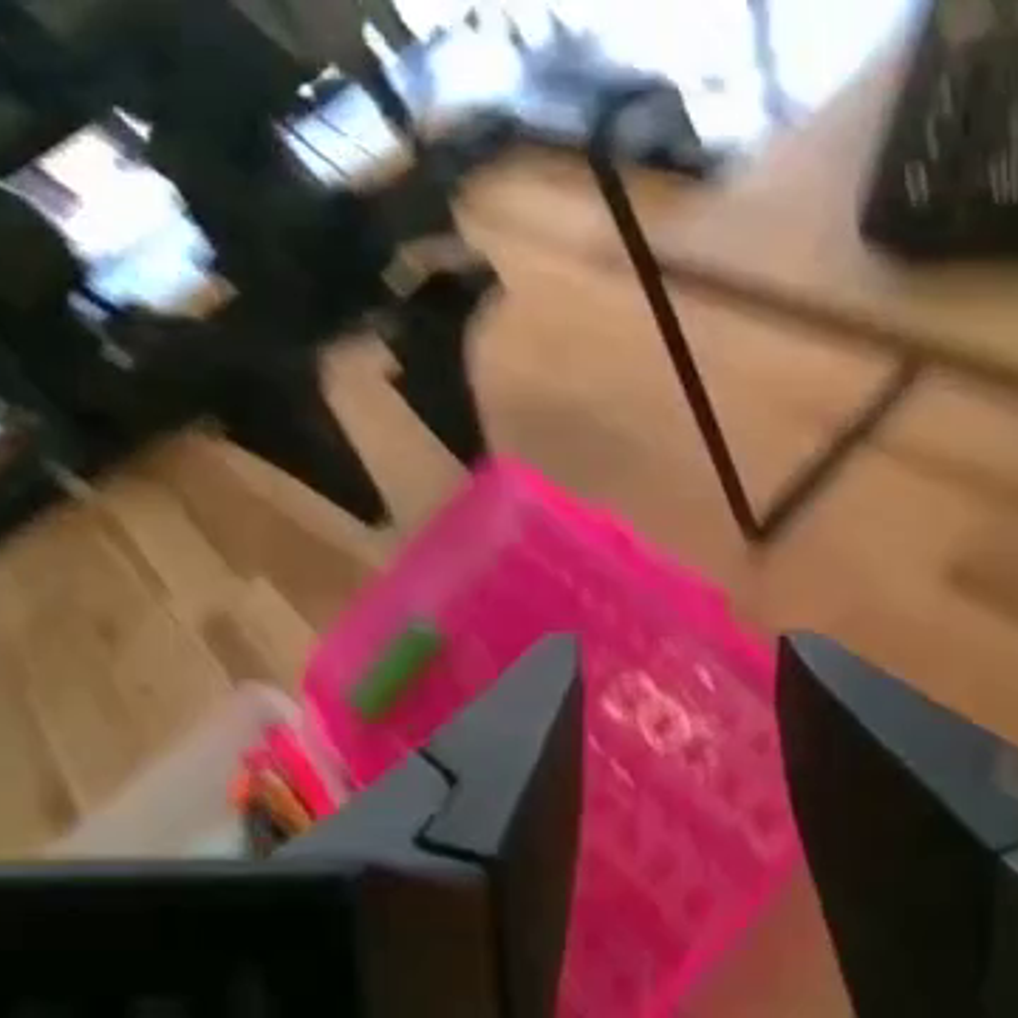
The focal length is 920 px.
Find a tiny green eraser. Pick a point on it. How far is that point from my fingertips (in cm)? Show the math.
Where the fingertips would meet: pixel (694, 668), depth ≈ 10.9 cm
Tiny green eraser: pixel (414, 646), depth ≈ 40.2 cm
Forward = object depth - fingertip depth = 40.2 - 10.9 = 29.3 cm
Right of the fingertips ≈ -9.4 cm
Down from the fingertips ≈ 4.0 cm
Total distance = √(forward² + right² + down²) = √(29.3² + (-9.4)² + 4.0²) = 31.0 cm
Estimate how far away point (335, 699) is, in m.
0.397
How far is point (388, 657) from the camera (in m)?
0.405
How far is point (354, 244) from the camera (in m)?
0.409
